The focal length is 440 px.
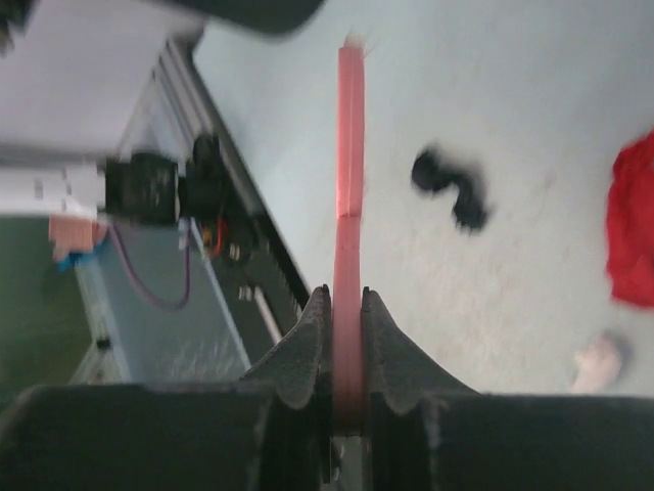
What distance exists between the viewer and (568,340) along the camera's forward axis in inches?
12.30

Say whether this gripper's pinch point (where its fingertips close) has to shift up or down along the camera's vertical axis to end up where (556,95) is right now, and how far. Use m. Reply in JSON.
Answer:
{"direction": "up", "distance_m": 0.129}

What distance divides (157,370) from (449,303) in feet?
1.84

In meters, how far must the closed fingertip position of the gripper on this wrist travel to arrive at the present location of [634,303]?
0.23

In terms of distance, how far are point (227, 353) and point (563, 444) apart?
2.002 ft

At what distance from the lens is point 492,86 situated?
35.3cm

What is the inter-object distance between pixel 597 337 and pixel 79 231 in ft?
2.92

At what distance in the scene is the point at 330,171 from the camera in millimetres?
481

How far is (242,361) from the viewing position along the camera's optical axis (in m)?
0.58

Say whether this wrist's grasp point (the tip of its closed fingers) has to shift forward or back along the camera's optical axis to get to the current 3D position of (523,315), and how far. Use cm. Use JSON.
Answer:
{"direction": "forward", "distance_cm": 18.6}

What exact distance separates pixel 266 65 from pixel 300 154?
13.8 cm

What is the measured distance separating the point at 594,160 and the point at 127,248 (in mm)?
776

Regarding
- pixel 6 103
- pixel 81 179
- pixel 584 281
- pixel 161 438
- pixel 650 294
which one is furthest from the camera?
pixel 6 103

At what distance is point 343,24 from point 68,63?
475mm

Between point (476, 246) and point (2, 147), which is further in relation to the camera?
point (2, 147)

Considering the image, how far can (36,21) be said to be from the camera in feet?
2.06

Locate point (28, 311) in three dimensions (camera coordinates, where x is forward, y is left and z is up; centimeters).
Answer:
(164.6, 107.7, -23.8)

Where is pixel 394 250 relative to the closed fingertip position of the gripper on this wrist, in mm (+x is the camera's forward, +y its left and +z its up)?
(272, -58, 13)

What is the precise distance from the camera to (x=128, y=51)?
0.72m

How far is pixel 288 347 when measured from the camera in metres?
0.10

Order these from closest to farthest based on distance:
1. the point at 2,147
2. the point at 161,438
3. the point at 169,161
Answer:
the point at 161,438
the point at 169,161
the point at 2,147

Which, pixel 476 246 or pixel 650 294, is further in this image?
pixel 476 246

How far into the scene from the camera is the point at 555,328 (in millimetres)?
318

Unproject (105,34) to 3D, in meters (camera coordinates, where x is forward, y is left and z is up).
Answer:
(0.681, 0.333, 0.319)

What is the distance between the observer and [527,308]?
0.33 metres

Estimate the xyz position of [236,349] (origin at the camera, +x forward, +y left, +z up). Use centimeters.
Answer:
(59.2, 11.9, -13.7)

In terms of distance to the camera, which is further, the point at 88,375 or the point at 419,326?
the point at 88,375
